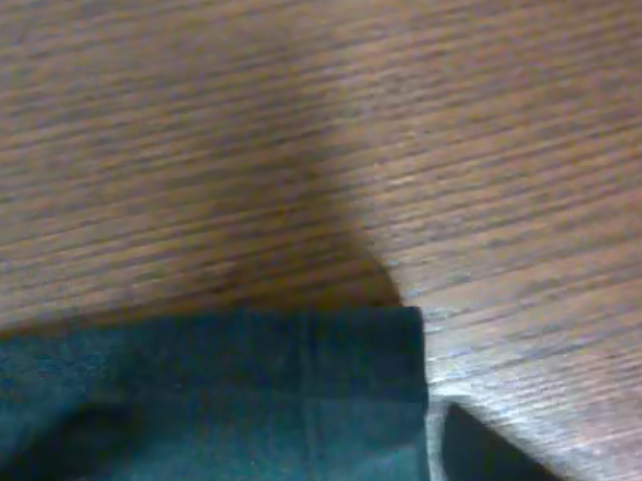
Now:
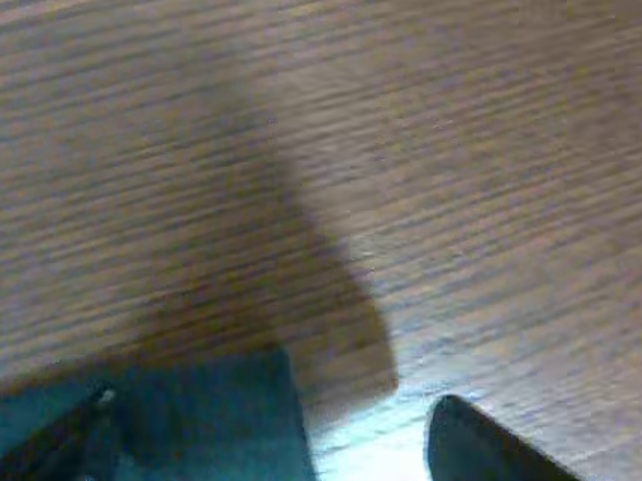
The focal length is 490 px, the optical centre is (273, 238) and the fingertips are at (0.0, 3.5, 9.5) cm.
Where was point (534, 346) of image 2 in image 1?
out of view
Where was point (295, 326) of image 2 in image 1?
[394, 256]
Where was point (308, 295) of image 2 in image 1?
[411, 223]
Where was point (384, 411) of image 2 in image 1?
[480, 350]
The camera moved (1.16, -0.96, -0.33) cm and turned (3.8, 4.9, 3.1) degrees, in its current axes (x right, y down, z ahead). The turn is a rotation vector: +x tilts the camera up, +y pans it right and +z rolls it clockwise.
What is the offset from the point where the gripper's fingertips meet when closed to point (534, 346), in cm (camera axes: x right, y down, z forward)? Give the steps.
Same point in image 1: out of view, so can't triangulate
Estimated depth ≈ 11.2 cm
Right of the camera = (x − centre x) × depth ÷ focal length = (534 − 273) × 11.2 ÷ 490 = 6.0 cm
Down from the camera = (y − centre y) × depth ÷ focal length = (346 − 238) × 11.2 ÷ 490 = 2.5 cm
From the fingertips = (right, down, depth) − fingertips = (6.0, 2.5, 11.2) − (0.0, 3.5, 9.5) = (6.0, -1.0, 1.7) cm
Would the fingertips close on that exact spot? no
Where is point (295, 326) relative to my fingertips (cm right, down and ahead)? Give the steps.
Same point in image 1: (394, 256)
Lens distortion: small
With the camera's turn undone = (394, 256) rotated by (-3.8, -4.9, -3.1) degrees = (352, 283)
Parallax in x = 352 − 295 = 57 px
Pixels from centre = 352 − 273 = 79 px
Depth = (focal length × move right − pixels from centre × move ahead) ÷ parallax = (490 × 1.16 − 79 × (-0.33)) ÷ 57 = (568.4 − (-26.07)) ÷ 57 = 594.47 ÷ 57 = 10.4 cm
Right of the camera = (x − centre x) × depth ÷ focal length = (295 − 273) × 10.4 ÷ 490 = 0.5 cm
Down from the camera = (y − centre y) × depth ÷ focal length = (326 − 238) × 10.4 ÷ 490 = 1.9 cm
From the fingertips = (right, down, depth) − fingertips = (0.5, 1.9, 10.4) − (0.0, 3.5, 9.5) = (0.5, -1.6, 0.9) cm
Would the fingertips close on that exact spot? no
